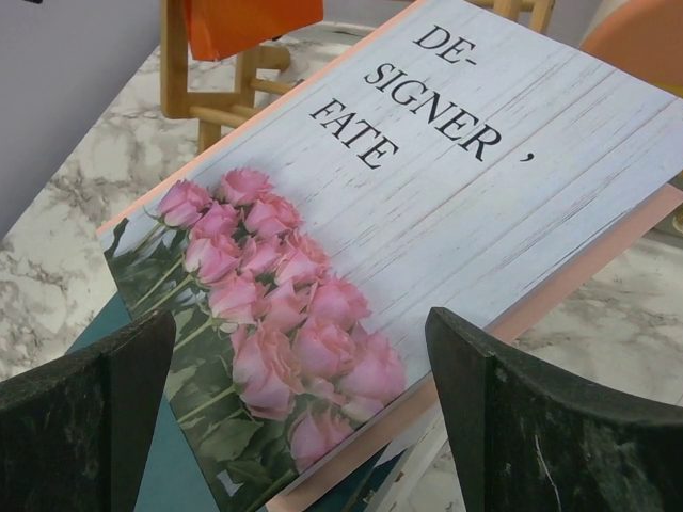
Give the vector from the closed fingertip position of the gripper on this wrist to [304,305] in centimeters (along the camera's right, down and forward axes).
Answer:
(0.1, -0.1, 2.2)

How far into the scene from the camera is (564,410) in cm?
7.1

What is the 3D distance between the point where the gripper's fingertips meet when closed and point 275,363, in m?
0.025

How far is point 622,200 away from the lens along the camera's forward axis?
0.526ft

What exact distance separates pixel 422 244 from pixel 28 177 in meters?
0.759

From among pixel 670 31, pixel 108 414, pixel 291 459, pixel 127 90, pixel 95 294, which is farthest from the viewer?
pixel 127 90

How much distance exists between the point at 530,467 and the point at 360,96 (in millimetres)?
179

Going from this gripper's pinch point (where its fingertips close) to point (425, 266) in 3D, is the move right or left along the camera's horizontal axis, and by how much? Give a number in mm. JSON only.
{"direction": "right", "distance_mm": 44}

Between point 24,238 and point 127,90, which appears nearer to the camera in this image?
point 24,238

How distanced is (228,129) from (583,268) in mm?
538

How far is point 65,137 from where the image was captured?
734mm

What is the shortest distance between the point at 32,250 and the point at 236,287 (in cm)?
60.9

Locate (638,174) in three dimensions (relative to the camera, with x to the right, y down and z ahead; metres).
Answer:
(0.102, -0.028, 0.163)

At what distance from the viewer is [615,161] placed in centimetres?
16.7

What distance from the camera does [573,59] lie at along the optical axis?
0.638 feet

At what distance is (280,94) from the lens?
619mm

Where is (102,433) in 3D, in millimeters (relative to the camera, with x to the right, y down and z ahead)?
(-51, 38, 96)

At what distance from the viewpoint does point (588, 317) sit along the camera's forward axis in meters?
0.411

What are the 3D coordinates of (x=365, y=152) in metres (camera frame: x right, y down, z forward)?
(0.010, -0.045, 0.200)

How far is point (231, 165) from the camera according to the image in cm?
21.8

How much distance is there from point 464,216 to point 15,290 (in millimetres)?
663

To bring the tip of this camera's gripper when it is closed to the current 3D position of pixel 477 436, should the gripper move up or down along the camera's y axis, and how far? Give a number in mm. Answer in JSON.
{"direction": "down", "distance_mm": 22}

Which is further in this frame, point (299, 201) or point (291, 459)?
point (299, 201)

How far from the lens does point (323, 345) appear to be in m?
0.161

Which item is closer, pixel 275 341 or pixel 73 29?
pixel 275 341

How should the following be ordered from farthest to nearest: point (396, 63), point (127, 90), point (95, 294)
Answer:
point (127, 90), point (95, 294), point (396, 63)

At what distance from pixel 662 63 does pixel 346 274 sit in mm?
250
